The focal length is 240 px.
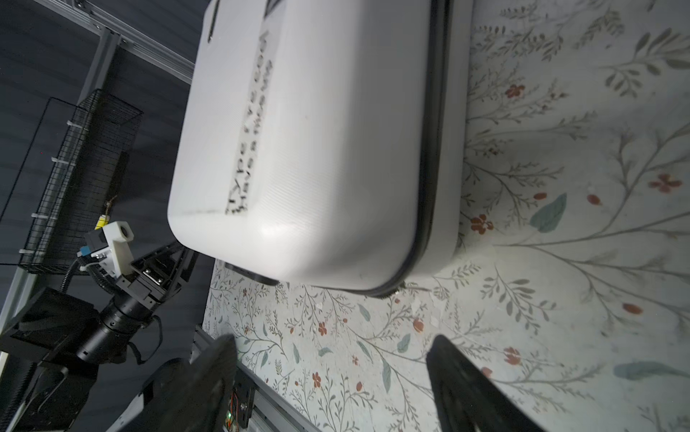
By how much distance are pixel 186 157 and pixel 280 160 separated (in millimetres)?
196

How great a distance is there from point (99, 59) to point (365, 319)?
0.884 meters

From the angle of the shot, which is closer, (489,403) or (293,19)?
(489,403)

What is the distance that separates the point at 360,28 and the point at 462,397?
0.144 metres

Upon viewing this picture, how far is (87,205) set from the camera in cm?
60.0

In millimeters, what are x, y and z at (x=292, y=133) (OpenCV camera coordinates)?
(-19, -34, 114)

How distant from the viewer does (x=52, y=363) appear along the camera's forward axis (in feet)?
1.039

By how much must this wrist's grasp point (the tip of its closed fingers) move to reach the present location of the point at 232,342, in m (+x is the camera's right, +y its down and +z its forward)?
(-0.037, -0.003, -0.002)

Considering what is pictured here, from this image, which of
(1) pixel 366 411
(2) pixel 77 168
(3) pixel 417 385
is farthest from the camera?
(2) pixel 77 168

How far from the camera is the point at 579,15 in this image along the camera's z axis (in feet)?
0.695

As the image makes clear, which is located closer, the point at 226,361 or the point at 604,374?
the point at 226,361

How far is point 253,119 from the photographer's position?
138mm

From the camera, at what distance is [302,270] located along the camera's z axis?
0.119 m

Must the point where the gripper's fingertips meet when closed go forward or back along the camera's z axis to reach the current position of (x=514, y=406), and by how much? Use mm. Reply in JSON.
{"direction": "back", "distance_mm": 33}

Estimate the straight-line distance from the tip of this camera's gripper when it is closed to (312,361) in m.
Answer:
0.309

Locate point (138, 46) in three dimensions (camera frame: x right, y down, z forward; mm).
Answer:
(-555, -439, 692)

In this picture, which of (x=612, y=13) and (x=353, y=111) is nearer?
(x=353, y=111)

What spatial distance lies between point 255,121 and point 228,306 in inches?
23.10

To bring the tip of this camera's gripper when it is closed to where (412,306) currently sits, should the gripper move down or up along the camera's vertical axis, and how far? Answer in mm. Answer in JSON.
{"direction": "down", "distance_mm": 48}

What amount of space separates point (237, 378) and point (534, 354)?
19.89 inches

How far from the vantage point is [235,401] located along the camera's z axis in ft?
1.549

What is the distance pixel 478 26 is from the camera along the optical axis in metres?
0.278

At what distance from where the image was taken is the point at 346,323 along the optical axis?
327mm

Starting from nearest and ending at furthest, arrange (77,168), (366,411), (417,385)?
(417,385)
(366,411)
(77,168)

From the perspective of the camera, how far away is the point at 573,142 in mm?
197

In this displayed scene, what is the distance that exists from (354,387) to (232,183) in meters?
0.280

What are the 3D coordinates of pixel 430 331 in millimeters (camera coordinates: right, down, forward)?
(100, 114, 246)
